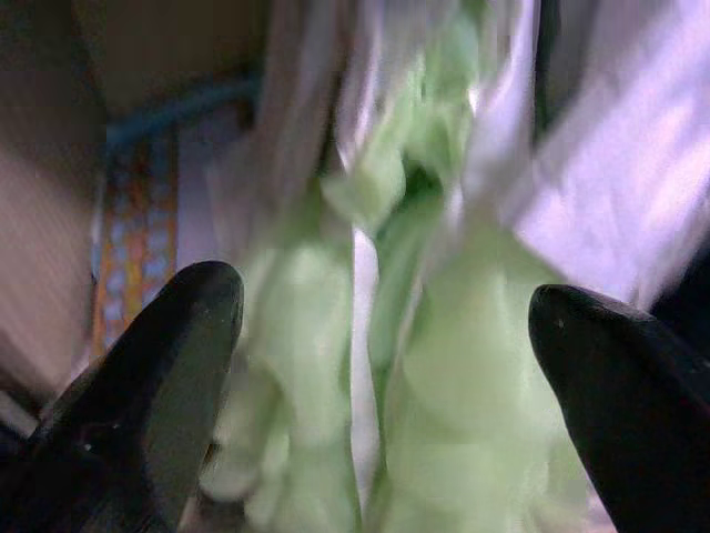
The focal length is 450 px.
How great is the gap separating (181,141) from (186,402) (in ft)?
1.81

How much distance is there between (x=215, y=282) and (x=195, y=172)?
0.48m

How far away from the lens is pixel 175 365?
66 mm

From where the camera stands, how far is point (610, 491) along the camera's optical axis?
0.08m

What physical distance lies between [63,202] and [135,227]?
0.07m

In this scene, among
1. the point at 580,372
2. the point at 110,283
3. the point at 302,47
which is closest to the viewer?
the point at 580,372

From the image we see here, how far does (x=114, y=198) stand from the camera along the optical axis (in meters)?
0.53

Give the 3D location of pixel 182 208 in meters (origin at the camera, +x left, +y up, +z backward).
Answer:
(0.199, 0.065, -0.509)

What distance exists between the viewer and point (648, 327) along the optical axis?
73 millimetres

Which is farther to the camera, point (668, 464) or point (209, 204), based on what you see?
point (209, 204)

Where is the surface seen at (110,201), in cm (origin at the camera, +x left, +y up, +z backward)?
(29.5, 7.7, -53.4)

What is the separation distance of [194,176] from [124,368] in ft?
1.66

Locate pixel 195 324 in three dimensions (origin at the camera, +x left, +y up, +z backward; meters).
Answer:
(0.027, -0.010, -0.074)

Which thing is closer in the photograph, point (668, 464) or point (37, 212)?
point (668, 464)

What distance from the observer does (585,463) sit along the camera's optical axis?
0.273 ft

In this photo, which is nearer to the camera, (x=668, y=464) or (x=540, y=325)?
(x=668, y=464)

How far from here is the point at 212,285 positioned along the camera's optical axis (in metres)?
0.09

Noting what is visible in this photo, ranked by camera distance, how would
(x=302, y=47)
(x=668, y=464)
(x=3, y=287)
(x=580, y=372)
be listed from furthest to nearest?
(x=3, y=287)
(x=302, y=47)
(x=580, y=372)
(x=668, y=464)

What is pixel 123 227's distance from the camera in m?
0.51

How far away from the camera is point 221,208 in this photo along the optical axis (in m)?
0.49

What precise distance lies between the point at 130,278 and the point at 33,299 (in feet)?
0.28

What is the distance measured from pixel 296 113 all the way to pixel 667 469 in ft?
0.92

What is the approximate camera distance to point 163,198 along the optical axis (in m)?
0.52
